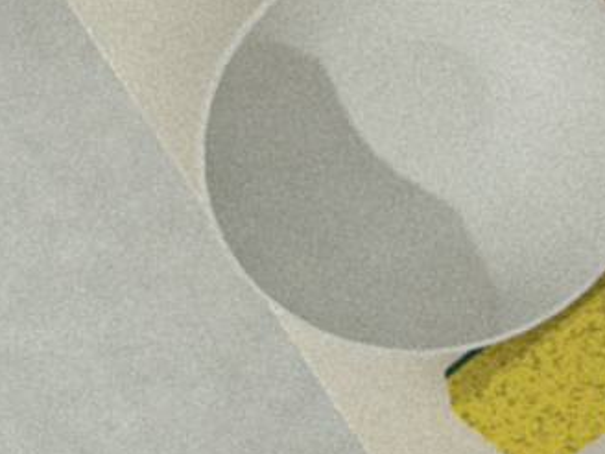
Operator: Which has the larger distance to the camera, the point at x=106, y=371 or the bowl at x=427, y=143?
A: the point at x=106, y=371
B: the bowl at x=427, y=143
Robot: A
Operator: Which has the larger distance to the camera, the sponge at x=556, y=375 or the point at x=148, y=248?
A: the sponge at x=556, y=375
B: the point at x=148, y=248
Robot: B
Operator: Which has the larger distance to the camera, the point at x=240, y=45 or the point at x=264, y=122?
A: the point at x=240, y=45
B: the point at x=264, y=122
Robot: B
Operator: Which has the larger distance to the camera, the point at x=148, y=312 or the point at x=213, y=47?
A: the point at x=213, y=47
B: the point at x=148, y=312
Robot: B
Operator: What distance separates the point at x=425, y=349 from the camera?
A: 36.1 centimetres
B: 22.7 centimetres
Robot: A
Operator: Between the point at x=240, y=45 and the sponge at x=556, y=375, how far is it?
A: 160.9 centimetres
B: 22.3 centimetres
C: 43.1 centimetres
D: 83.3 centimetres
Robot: B
